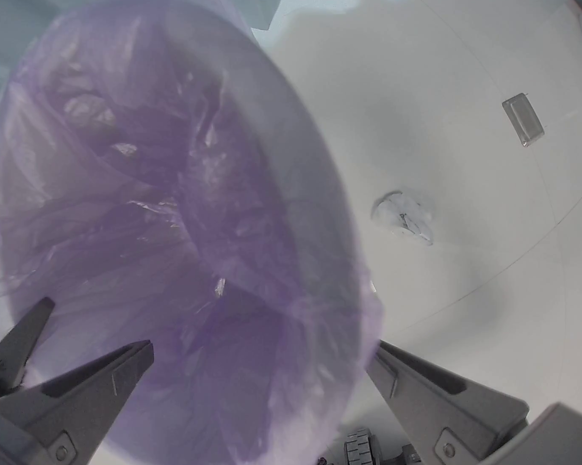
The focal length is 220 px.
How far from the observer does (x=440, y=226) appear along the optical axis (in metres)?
0.410

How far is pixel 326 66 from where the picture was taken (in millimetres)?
420

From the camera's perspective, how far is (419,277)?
1.385ft

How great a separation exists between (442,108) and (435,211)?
22.5 cm

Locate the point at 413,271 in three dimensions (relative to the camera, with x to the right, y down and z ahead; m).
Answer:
(0.254, 0.078, 0.424)

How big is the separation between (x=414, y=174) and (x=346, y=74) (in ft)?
0.840

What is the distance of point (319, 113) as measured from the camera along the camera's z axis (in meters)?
0.435

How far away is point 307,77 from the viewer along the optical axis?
429mm

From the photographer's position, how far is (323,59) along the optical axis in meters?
0.419

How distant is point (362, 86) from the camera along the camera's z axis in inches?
16.37

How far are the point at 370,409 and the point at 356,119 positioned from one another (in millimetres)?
667

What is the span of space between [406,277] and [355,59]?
0.480 metres

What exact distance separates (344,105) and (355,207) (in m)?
0.216

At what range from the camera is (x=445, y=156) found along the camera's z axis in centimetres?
40.2

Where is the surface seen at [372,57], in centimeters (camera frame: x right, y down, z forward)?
(19.3, -38.4, 40.3)

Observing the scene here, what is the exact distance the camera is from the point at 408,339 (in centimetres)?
42.7

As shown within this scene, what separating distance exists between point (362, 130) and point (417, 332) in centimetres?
44.1

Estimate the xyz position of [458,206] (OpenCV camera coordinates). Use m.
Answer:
(0.349, -0.054, 0.402)
